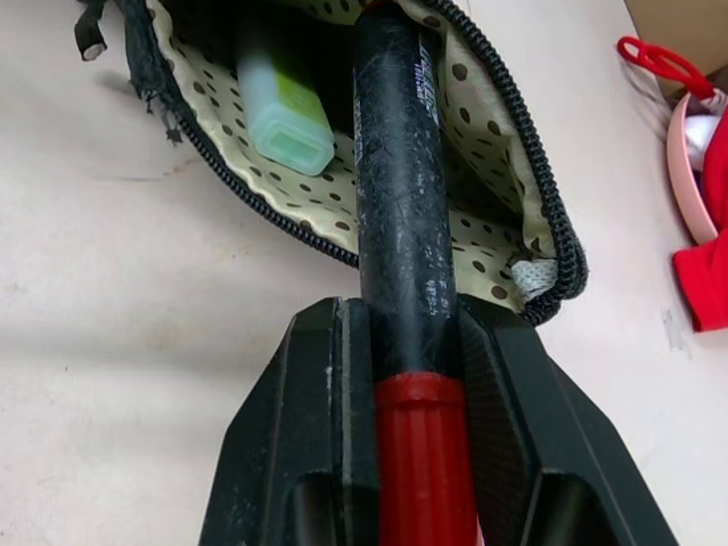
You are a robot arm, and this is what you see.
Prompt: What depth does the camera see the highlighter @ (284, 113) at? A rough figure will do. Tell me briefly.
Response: The camera is separated from the highlighter @ (284, 113) by 13 centimetres.

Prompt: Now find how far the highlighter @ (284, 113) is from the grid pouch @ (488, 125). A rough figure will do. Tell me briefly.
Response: Measured in 3D, the distance from the grid pouch @ (488, 125) to the highlighter @ (284, 113) is 5 centimetres.

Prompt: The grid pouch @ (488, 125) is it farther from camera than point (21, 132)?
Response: no

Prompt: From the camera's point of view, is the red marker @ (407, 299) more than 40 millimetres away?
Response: yes

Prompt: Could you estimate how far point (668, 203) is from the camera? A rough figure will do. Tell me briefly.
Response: The distance between the lens and point (668, 203) is 45 centimetres.

